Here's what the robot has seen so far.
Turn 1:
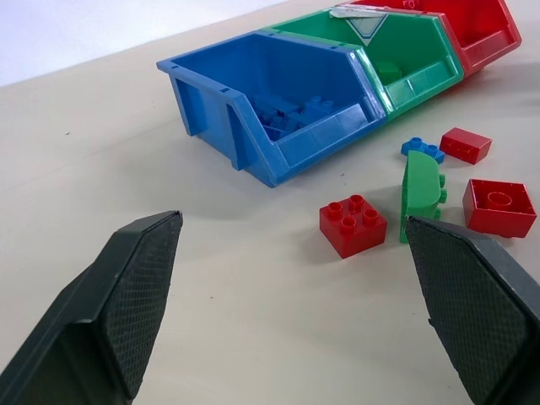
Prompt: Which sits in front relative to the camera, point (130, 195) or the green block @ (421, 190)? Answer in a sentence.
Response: The nearer one is the green block @ (421, 190).

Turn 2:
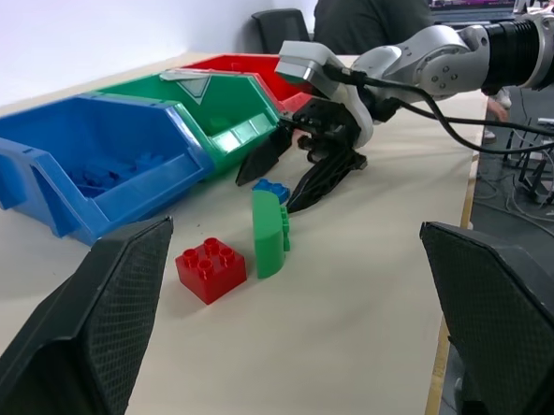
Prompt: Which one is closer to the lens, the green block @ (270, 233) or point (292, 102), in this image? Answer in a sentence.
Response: The green block @ (270, 233) is the nearer one.

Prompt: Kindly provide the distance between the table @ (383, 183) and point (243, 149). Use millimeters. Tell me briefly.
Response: Approximately 128 millimeters.

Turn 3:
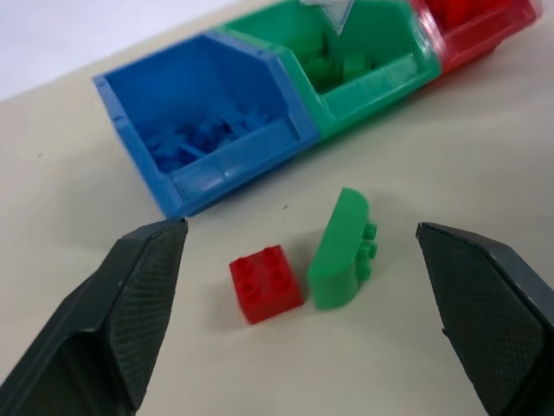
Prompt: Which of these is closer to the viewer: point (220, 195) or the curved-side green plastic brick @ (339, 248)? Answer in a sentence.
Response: The curved-side green plastic brick @ (339, 248) is closer to the camera.

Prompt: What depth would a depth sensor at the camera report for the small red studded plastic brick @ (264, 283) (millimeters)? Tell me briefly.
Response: Depth: 183 millimeters.

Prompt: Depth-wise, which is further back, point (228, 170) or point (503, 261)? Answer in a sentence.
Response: Point (228, 170) sits farther back.

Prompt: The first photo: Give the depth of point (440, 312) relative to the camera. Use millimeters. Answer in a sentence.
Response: The depth is 81 millimeters.

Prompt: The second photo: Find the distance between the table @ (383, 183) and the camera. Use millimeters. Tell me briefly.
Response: Roughly 319 millimeters from the viewpoint.

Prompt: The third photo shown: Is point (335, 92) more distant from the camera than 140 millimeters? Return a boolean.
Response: True

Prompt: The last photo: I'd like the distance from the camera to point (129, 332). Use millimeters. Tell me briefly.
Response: Estimated at 64 millimeters.

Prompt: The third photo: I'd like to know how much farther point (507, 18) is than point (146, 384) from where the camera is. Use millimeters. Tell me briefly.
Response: Approximately 231 millimeters.

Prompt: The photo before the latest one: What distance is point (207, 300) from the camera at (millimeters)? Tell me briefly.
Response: Maybe 215 millimeters.

